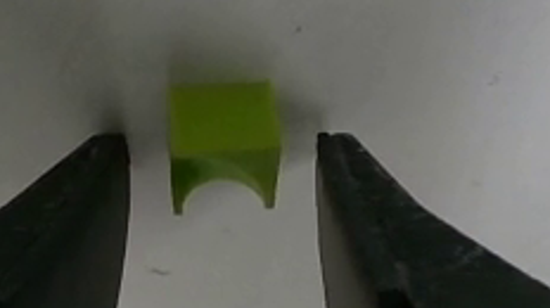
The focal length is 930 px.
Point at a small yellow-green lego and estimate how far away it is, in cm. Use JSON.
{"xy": [224, 124], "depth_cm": 13.8}
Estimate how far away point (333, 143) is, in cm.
13.5
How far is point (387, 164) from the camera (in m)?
0.161
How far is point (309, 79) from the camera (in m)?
0.144
